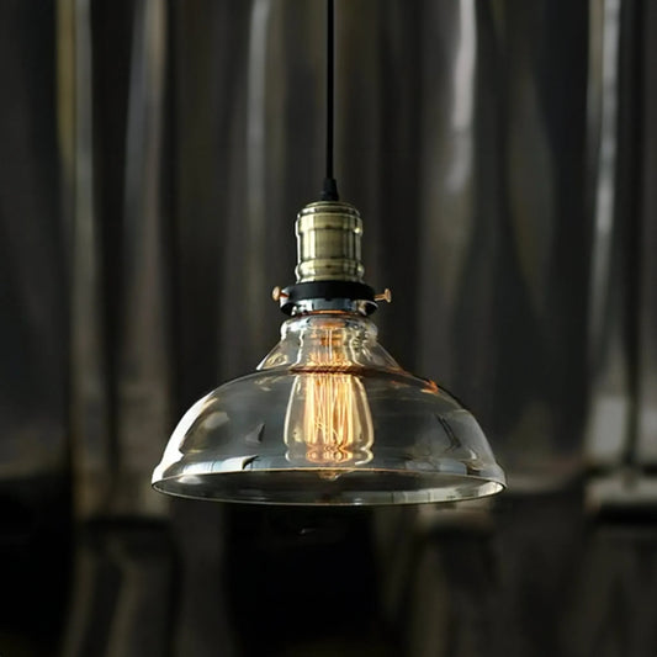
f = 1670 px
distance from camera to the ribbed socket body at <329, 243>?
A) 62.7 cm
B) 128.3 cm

B

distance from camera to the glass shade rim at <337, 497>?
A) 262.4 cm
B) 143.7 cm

B

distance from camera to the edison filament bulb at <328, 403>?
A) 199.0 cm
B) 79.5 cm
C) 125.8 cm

C

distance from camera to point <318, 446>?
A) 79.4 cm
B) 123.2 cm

B

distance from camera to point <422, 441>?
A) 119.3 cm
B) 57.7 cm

A

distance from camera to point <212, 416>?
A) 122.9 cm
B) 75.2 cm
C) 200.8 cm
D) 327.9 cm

A

